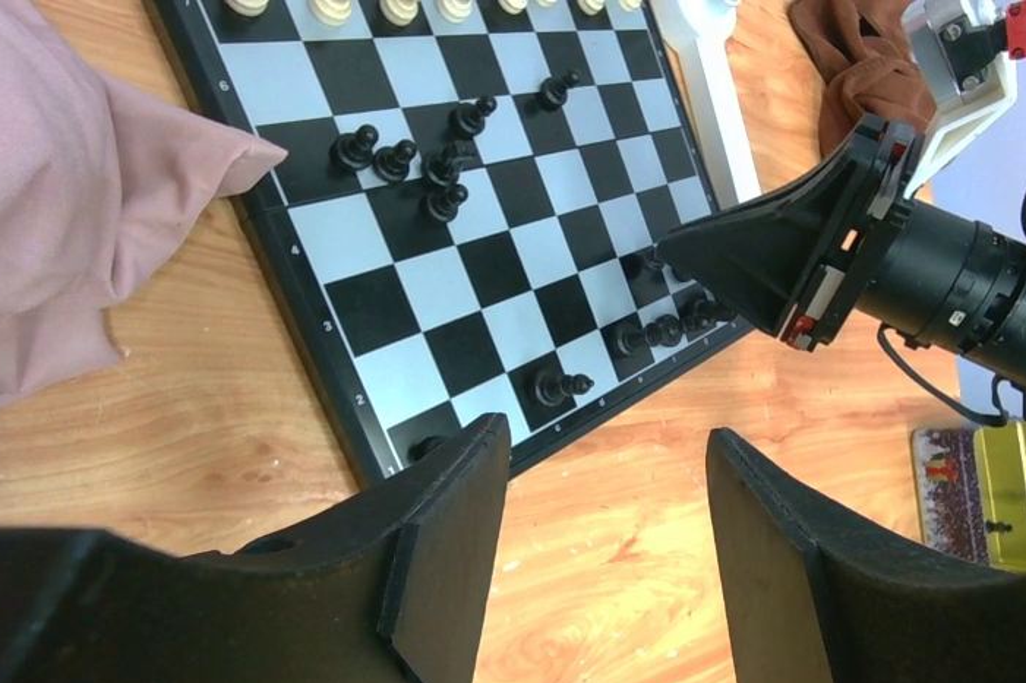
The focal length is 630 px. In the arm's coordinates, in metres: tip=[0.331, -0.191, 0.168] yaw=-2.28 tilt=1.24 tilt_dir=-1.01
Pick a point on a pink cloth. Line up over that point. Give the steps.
Pink cloth: pixel (103, 164)
Where the gripper would land: (381, 466)
Offset right in the image ≈ -0.104 m
Offset up in the image ≈ 0.063 m
Image right, in the arm's axes = (cos(yaw), sin(yaw)) = (cos(-2.28), sin(-2.28)) = (-0.651, -0.759)
Image up, in the arm's axes = (-sin(yaw), cos(yaw)) = (0.759, -0.651)
Move = offset right × image right + offset up × image up = -0.104 × (-0.651, -0.759) + 0.063 × (0.759, -0.651) = (0.116, 0.038) m
Target = tip + move = (0.331, -0.191) + (0.116, 0.038) = (0.447, -0.153) m
Distance to move = √(0.116² + 0.038²) = 0.122 m
Lined up before moving (within 0.02 m)? 0.122 ≥ 0.02, so no
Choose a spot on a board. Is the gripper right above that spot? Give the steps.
Board: pixel (435, 307)
Where the gripper would land: (381, 466)
Offset right in the image ≈ 0.015 m
Offset up in the image ≈ 0.070 m
Image right, in the arm's axes = (cos(yaw), sin(yaw)) = (cos(-2.28), sin(-2.28)) = (-0.651, -0.759)
Image up, in the arm's axes = (-sin(yaw), cos(yaw)) = (0.759, -0.651)
Move = offset right × image right + offset up × image up = 0.015 × (-0.651, -0.759) + 0.070 × (0.759, -0.651) = (0.043, -0.057) m
Target = tip + move = (0.331, -0.191) + (0.043, -0.057) = (0.374, -0.248) m
Distance to move = √(0.043² + (-0.057)²) = 0.071 m
Lined up (within 0.02 m)? 0.071 ≥ 0.02, so no
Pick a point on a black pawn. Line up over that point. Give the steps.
Black pawn: pixel (353, 145)
Where the gripper would land: (381, 466)
Offset right in the image ≈ -0.032 m
Offset up in the image ≈ 0.124 m
Image right, in the arm's axes = (cos(yaw), sin(yaw)) = (cos(-2.28), sin(-2.28)) = (-0.651, -0.759)
Image up, in the arm's axes = (-sin(yaw), cos(yaw)) = (0.759, -0.651)
Move = offset right × image right + offset up × image up = -0.032 × (-0.651, -0.759) + 0.124 × (0.759, -0.651) = (0.115, -0.056) m
Target = tip + move = (0.331, -0.191) + (0.115, -0.056) = (0.446, -0.247) m
Distance to move = √(0.115² + (-0.056)²) = 0.128 m
Lined up before moving (within 0.02 m)? 0.128 ≥ 0.02, so no
